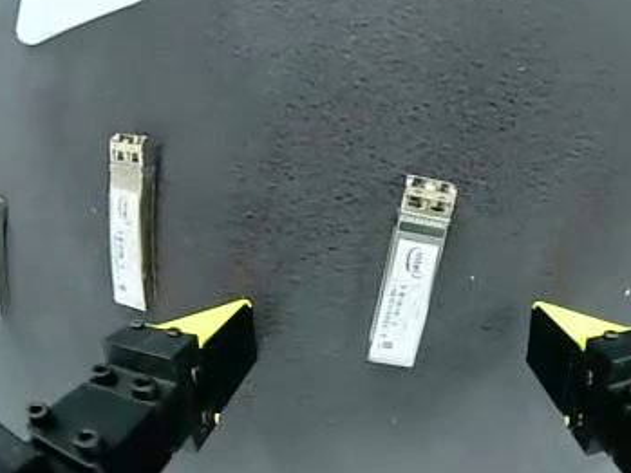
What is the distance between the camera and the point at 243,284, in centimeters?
12 centimeters or so.

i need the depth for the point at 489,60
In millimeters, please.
Depth: 96 millimeters.

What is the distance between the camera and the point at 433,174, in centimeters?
About 10 centimeters.

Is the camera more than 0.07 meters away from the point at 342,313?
yes

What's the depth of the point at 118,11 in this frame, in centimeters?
Looks like 11 centimeters.

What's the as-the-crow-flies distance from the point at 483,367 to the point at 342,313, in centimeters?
approx 5 centimeters

